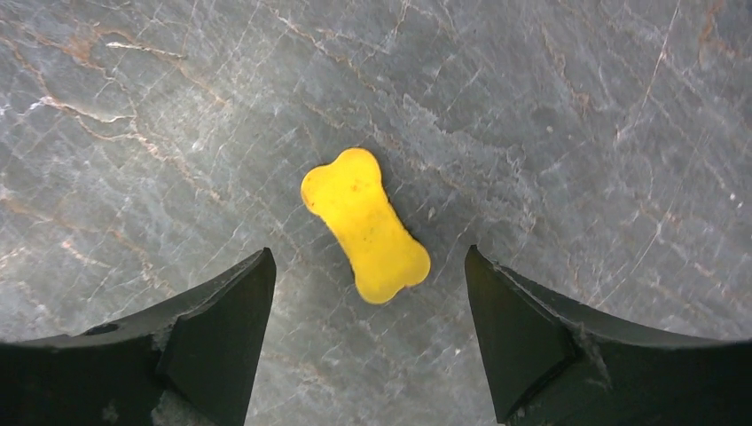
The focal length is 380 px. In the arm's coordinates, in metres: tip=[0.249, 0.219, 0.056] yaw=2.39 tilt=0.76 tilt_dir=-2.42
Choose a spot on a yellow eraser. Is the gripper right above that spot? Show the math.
Yellow eraser: at (343, 194)
Going straight down, the gripper lands at: (364, 241)
Gap right in the picture ~ -0.011 m
Gap up in the picture ~ 0.022 m
Picture right, in the arm's axes = (cos(yaw), sin(yaw)) = (cos(2.39), sin(2.39)) = (-0.731, 0.683)
Picture up, in the arm's axes = (-sin(yaw), cos(yaw)) = (-0.683, -0.731)
Move = gap right * picture right + gap up * picture up = -0.011 * (-0.731, 0.683) + 0.022 * (-0.683, -0.731) = (-0.007, -0.024) m
Target = tip + move = (0.249, 0.219) + (-0.007, -0.024) = (0.242, 0.195) m
Distance to move = sqrt((-0.007)**2 + (-0.024)**2) = 0.025 m
Lined up (within 0.02 m)? 0.025 >= 0.02, so no
